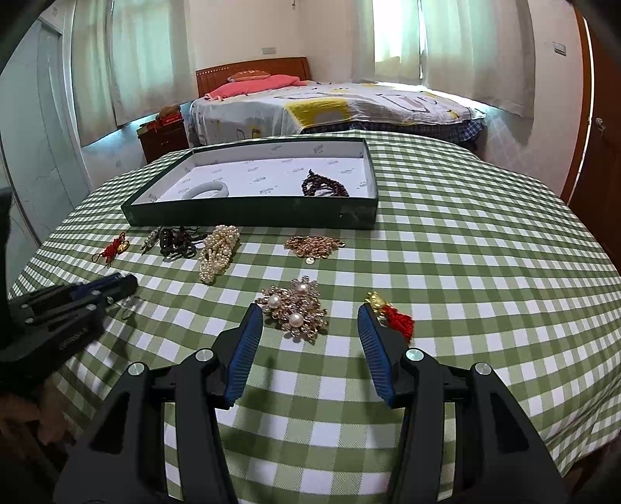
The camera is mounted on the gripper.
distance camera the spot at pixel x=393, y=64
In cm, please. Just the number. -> 140
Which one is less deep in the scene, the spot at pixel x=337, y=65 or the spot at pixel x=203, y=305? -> spot at pixel x=203, y=305
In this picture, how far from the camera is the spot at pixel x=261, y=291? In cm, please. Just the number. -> 18
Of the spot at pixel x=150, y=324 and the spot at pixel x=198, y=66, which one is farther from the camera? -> spot at pixel x=198, y=66
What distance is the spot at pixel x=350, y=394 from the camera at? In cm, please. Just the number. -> 12
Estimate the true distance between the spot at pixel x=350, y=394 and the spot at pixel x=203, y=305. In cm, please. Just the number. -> 13
